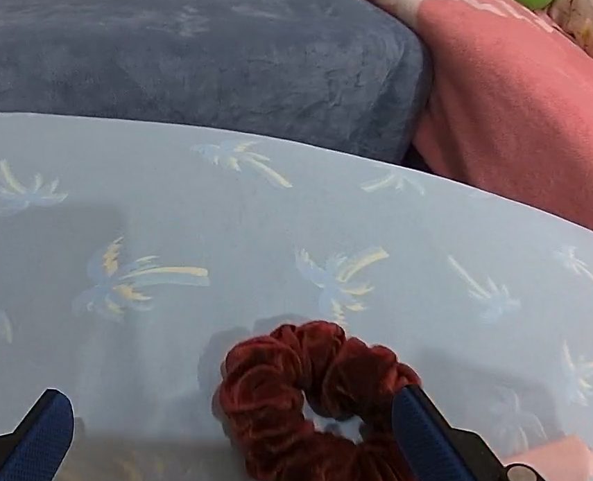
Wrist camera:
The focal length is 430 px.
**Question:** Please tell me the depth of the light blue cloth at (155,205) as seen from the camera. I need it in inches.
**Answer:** 7.9

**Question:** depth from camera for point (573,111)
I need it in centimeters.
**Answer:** 38.6

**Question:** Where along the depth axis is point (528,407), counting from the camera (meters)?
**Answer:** 0.183

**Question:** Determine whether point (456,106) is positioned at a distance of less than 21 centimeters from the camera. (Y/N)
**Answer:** N.

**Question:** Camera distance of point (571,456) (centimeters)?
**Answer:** 16.0

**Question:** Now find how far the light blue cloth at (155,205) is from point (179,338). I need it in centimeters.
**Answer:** 7.3

